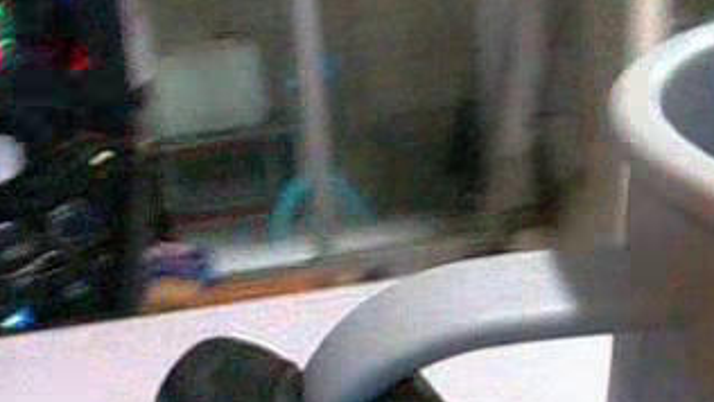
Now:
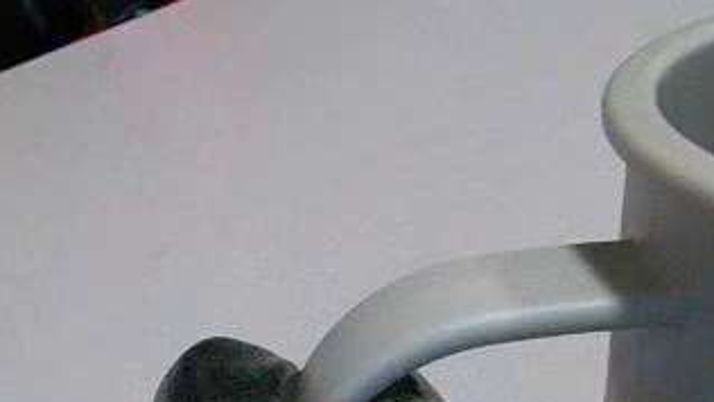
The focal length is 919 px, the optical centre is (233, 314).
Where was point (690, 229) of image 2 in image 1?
on the gripper
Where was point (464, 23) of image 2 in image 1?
hidden
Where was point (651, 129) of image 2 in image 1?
on the gripper
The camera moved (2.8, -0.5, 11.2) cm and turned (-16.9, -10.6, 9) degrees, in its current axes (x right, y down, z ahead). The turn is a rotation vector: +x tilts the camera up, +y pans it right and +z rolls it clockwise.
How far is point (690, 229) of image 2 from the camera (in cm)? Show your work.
Same point in image 1: it moves with the camera, so can't triangulate
Estimated depth ≈ 8.1 cm
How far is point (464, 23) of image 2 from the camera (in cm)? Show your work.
Same point in image 1: hidden, so can't triangulate
Estimated depth ≈ 35.2 cm
